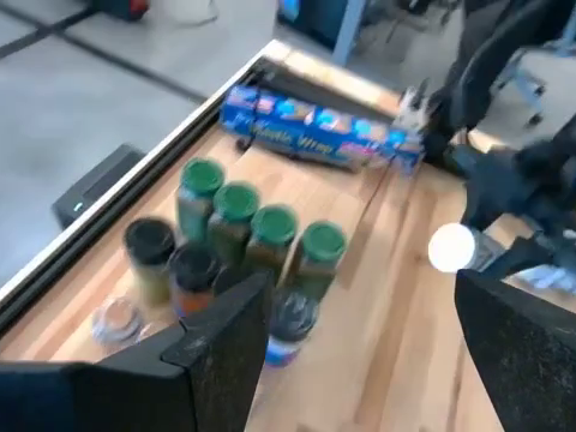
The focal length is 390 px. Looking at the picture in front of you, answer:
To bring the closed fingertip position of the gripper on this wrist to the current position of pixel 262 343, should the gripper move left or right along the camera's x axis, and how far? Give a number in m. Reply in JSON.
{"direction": "left", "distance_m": 0.027}

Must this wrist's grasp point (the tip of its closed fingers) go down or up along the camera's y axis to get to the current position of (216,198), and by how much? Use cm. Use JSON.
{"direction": "up", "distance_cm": 3.7}

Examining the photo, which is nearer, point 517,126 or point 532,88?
point 517,126

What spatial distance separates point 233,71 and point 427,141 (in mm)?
1705

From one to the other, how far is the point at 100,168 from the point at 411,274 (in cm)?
74.8

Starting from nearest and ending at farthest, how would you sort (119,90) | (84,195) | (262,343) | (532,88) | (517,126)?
(262,343) < (84,195) < (119,90) < (517,126) < (532,88)

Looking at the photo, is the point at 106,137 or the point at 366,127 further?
the point at 106,137

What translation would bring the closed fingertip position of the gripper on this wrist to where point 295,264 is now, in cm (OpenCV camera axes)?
(-1.2, 3.0, 29.1)

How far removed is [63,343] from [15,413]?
0.462 m

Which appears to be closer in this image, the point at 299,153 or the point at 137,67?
the point at 299,153

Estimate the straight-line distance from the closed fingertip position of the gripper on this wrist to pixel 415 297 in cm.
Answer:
46.8

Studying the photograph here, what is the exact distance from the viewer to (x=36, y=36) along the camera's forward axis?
2.030 meters

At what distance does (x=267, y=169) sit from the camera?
0.580 m

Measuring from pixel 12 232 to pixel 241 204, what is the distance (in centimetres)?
129.6

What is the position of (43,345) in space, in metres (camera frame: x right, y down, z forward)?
(-0.254, 0.135, 0.428)

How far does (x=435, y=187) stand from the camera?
0.684 meters

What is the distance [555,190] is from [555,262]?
0.194 feet

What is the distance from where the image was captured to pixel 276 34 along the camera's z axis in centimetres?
250.7

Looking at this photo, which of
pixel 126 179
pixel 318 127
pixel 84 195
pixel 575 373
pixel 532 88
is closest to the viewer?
pixel 575 373

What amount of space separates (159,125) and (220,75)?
1.709 ft

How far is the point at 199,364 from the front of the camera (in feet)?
0.206

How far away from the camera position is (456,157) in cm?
38.9

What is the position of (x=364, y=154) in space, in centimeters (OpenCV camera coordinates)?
(13.3, -10.7, 66.5)

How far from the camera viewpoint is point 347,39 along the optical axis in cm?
224.3

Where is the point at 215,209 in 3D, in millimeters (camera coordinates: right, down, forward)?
(-71, -7, 396)

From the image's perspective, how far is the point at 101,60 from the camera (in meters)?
2.005

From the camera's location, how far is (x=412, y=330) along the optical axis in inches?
19.86
